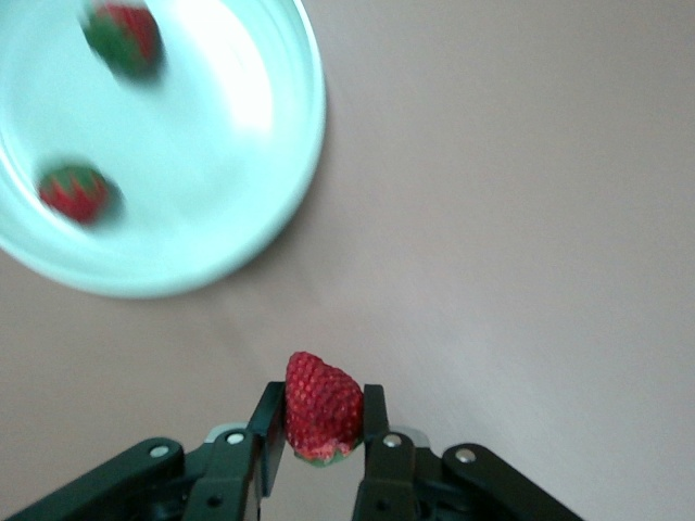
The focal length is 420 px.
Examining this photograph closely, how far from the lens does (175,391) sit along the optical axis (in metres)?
0.252

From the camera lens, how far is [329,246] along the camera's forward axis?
0.805 ft

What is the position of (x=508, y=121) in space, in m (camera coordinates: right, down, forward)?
(0.090, -0.083, 0.240)

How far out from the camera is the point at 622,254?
0.826ft

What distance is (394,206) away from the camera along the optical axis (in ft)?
0.800

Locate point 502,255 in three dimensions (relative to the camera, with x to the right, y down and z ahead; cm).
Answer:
(9.0, -0.6, 25.0)

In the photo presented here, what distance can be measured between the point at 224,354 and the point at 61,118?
0.158 meters

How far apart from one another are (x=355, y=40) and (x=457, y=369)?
20.0 cm

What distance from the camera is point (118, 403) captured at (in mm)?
252

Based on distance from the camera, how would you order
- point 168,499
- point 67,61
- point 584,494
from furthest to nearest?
1. point 584,494
2. point 67,61
3. point 168,499

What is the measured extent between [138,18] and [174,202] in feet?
0.299

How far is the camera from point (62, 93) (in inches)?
8.91

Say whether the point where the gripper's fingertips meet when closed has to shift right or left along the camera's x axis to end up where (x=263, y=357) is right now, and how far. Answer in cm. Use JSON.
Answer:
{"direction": "left", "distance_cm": 4.2}

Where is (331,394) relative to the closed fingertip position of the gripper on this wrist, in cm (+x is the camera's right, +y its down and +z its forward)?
(0.4, -1.8, -2.0)

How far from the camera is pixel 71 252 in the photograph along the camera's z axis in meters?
0.225

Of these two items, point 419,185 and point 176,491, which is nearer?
point 176,491

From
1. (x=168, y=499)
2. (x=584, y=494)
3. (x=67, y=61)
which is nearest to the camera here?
(x=168, y=499)

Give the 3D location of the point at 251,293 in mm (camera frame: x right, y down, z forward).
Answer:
(-58, 17, 247)

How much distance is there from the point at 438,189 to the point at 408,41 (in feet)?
0.274

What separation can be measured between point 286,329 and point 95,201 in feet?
0.402

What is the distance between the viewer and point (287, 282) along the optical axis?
0.810 ft

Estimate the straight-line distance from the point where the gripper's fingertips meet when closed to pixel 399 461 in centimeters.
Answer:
6.1

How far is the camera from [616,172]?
245 mm

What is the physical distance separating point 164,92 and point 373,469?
0.219 m

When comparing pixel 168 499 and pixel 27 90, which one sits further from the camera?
pixel 27 90

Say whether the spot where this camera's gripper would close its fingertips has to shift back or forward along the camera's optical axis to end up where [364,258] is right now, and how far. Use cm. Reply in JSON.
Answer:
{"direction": "forward", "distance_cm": 8.3}

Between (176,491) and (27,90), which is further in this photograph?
(27,90)
